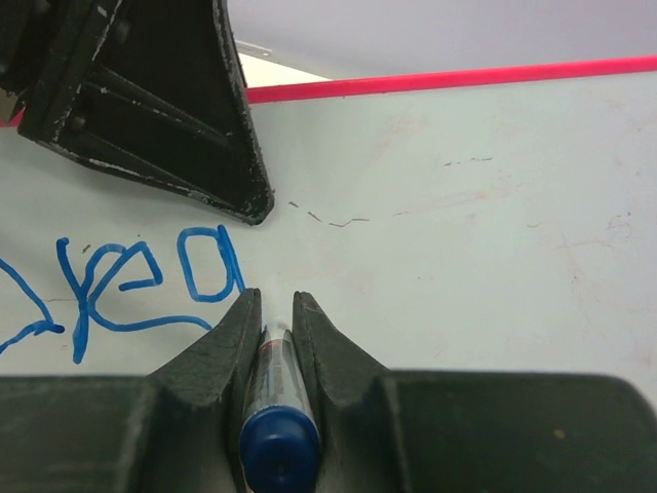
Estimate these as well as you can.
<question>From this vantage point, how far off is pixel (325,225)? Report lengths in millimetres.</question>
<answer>182</answer>
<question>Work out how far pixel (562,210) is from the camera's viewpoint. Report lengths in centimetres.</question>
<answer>19.6</answer>
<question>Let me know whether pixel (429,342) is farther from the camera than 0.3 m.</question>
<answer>No</answer>
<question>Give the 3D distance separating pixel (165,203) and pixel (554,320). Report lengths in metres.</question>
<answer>0.175</answer>
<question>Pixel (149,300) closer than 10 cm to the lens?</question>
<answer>No</answer>
